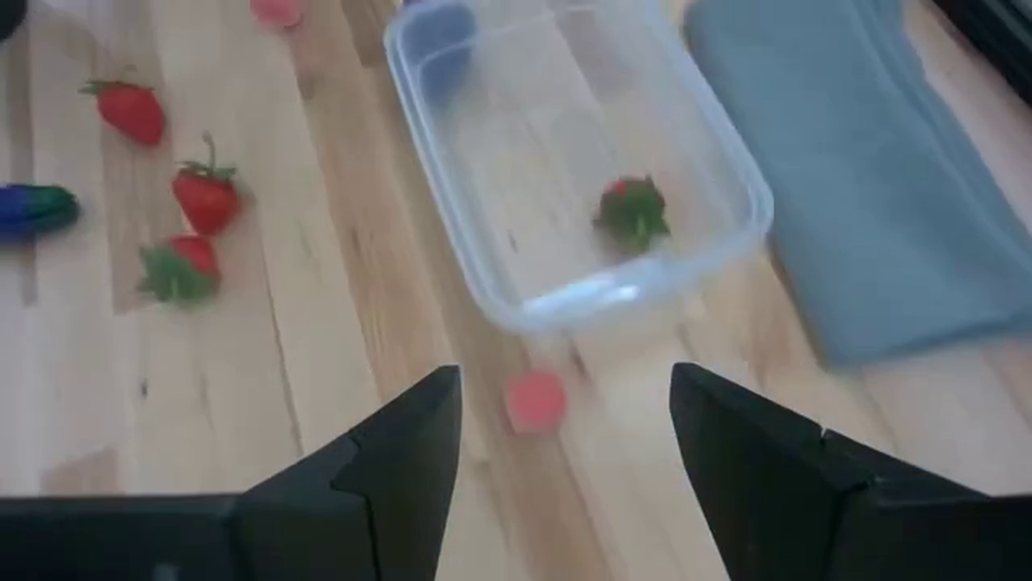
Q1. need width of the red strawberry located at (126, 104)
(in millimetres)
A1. 29mm

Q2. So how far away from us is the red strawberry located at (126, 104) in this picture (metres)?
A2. 0.316m

